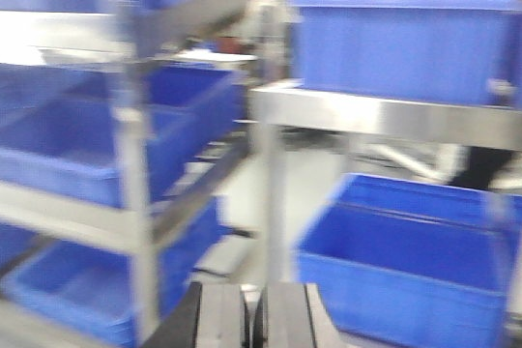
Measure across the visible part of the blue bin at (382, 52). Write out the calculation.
Physical size ≈ 32.4 cm
Opposite edges: (296, 52), (507, 52)
Apparent size = 507 - 296 = 211 px
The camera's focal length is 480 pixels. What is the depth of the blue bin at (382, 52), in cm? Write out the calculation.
Distance from the camera = focal length × physical size / apparent size = 480 × 32.4 / 211 = 73.7 cm
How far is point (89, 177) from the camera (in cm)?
114.9
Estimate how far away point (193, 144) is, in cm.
130.9
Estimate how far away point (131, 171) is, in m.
1.060
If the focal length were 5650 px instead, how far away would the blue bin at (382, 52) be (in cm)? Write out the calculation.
Distance from the camera = focal length × physical size / apparent size = 5650 × 32.4 / 211 = 867.6 cm
